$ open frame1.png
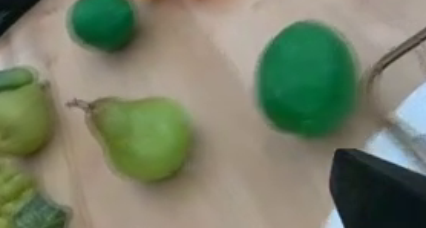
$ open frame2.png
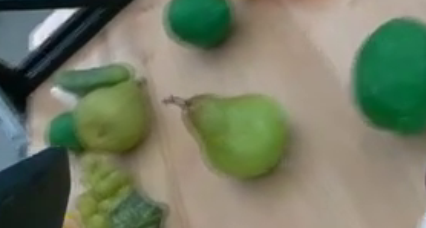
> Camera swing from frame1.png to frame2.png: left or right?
Left
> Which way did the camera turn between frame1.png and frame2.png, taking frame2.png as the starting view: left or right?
Right
